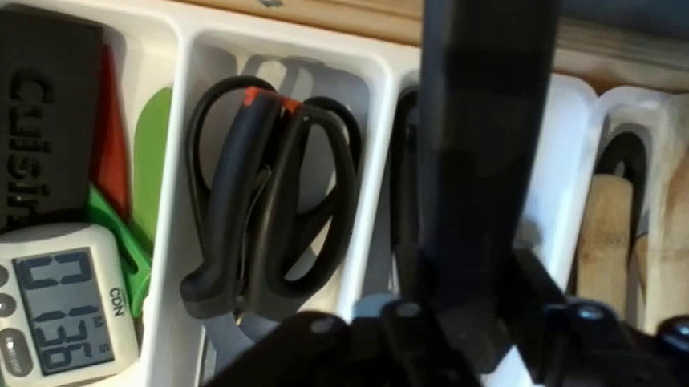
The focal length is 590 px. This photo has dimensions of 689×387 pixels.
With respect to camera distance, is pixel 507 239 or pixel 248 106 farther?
pixel 248 106

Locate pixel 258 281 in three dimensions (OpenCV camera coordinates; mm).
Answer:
(-40, 42, 275)

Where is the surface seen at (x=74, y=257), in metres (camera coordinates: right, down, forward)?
(-0.130, 0.031, 0.284)

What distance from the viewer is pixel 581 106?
0.882 feet

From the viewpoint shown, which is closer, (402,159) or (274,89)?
(402,159)

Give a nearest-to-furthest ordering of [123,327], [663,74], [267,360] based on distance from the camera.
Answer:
1. [267,360]
2. [663,74]
3. [123,327]

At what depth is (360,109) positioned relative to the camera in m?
0.298

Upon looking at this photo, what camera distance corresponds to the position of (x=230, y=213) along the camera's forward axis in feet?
0.856

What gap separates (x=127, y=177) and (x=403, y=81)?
0.489 ft

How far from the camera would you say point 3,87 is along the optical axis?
27.0cm

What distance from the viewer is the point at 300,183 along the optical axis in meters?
0.297

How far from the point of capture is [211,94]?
264 mm

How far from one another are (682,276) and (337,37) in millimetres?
182

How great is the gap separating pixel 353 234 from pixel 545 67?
0.163 m

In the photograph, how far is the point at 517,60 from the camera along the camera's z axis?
0.433 ft

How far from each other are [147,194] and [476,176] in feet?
0.664

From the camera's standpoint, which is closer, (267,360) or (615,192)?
(267,360)

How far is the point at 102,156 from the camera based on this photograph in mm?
298

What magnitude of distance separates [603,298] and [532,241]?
0.138 feet

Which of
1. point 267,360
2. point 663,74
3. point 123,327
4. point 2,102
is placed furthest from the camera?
point 123,327

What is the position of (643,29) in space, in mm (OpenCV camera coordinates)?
(103, -57, 205)

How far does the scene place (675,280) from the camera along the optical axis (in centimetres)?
25.2

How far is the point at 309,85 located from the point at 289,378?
0.215m
